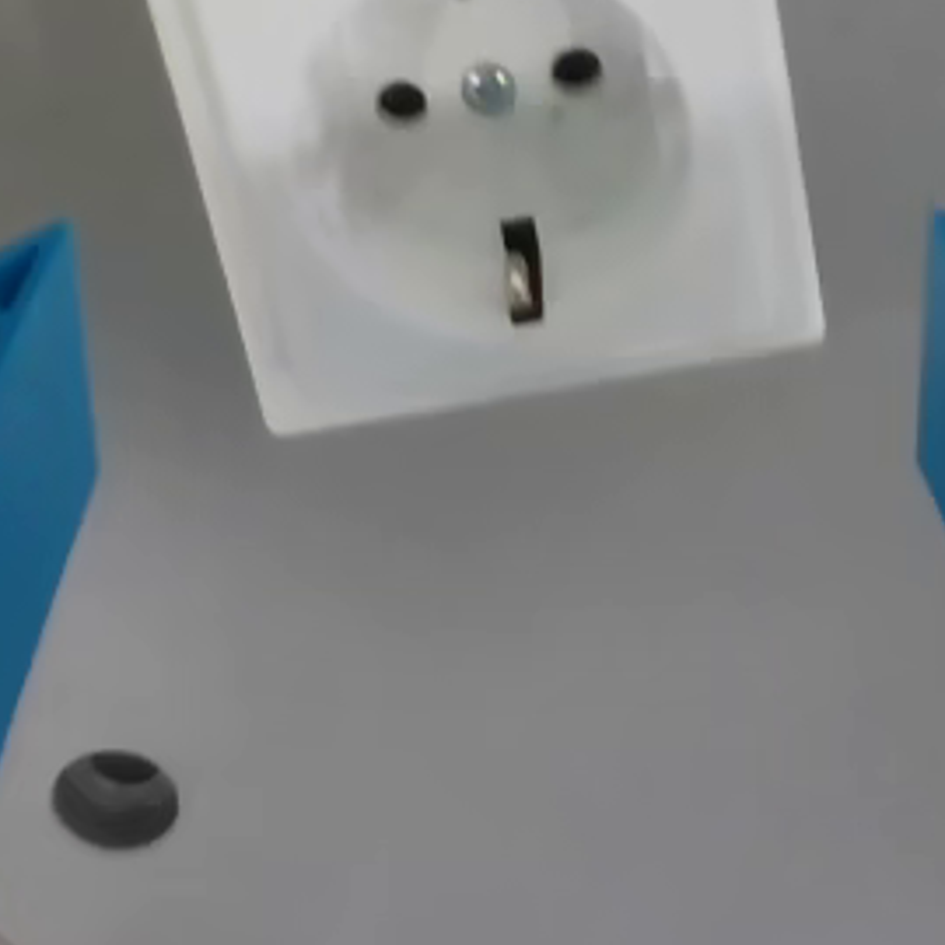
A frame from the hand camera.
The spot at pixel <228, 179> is 47 mm above the table.
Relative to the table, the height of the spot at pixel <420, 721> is 0 mm.
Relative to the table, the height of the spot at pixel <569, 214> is 37 mm.
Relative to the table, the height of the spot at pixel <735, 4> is 48 mm.
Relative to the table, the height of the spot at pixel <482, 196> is 35 mm.
